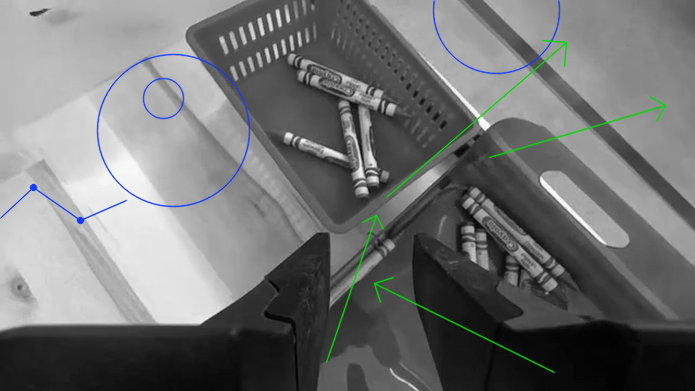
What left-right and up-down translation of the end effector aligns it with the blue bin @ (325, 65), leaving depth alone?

Left by 0.026 m; up by 0.052 m

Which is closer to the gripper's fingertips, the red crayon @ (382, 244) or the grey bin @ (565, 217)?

The red crayon

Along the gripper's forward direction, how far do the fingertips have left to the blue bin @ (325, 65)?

0.192 m

